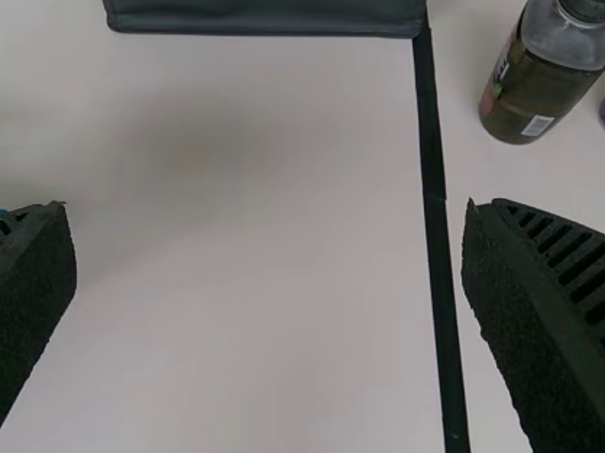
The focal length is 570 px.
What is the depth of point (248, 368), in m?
0.415
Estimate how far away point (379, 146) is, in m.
0.492
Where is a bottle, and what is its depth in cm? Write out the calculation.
Location: (560, 47)
Opposite edges: (514, 30), (600, 73)
Span in the image = sqrt((600 - 514)^2 + (73 - 30)^2) = 96 px
Actual span ≈ 6.5 cm
Depth = focal length * actual span / span in the image = 570 * 6.5 / 96 = 38.6 cm
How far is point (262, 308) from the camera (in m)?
0.433
